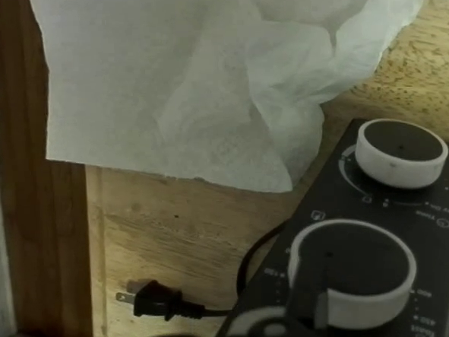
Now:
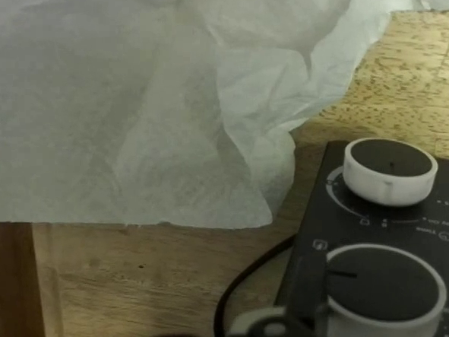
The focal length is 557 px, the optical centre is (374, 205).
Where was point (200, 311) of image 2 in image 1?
[226, 265]
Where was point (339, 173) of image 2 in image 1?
[353, 150]
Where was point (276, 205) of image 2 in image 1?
[298, 173]
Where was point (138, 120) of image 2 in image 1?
[183, 80]
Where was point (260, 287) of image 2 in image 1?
hidden
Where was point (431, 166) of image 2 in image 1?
[441, 153]
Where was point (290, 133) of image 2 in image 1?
[321, 106]
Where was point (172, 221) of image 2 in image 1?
[206, 178]
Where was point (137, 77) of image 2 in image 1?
[184, 39]
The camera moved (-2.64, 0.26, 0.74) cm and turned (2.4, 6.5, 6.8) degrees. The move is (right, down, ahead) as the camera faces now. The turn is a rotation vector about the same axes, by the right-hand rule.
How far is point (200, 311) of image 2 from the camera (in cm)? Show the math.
Match in image 1: (226, 265)
Lens distortion: small
With the camera's turn undone = (226, 265) rotated by (-2.4, -6.5, -6.8) degrees = (165, 313)
Disparity in x = 165 - 200 = -35 px
Pixels from centre = 165 - 374 = -209 px
Depth = (focal length * move right - pixels from centre * move ahead) / disparity = (557 * (-2.64) - (-209) * 0.74) / (-35) = (-1470.48 - (-154.66)) / (-35) = -1315.82 / (-35) = 37.6 cm
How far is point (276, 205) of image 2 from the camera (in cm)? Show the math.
Match in image 1: (298, 173)
Lens distortion: small
With the camera's turn undone = (298, 173) rotated by (-2.4, -6.5, -6.8) degrees = (231, 209)
Disparity in x = 231 - 276 = -45 px
Pixels from centre = 231 - 374 = -143 px
Depth = (focal length * move right - pixels from centre * move ahead) / disparity = (557 * (-2.64) - (-143) * 0.74) / (-45) = (-1470.48 - (-105.82)) / (-45) = -1364.66 / (-45) = 30.3 cm
